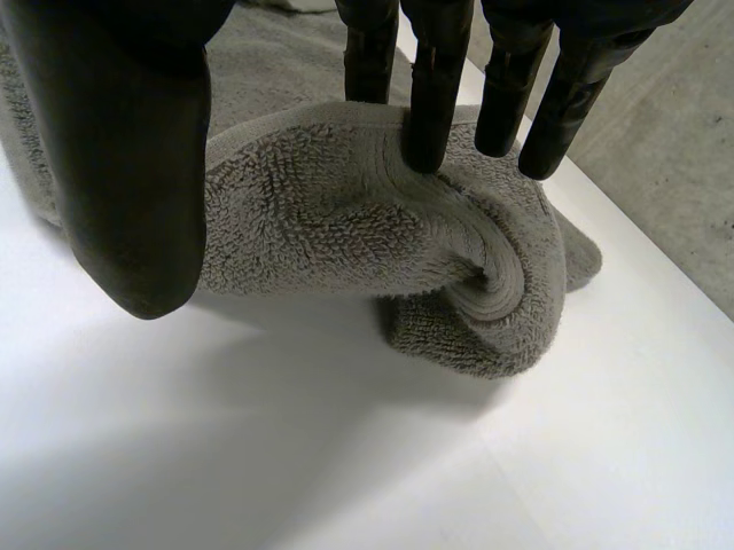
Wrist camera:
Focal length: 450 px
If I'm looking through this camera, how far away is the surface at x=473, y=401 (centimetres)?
32.9
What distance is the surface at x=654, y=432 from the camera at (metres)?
0.387
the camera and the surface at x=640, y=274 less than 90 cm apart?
Yes
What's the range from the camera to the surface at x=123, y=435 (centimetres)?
22.8
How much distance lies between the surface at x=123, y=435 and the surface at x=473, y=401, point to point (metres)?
0.226
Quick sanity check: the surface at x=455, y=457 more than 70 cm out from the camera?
No
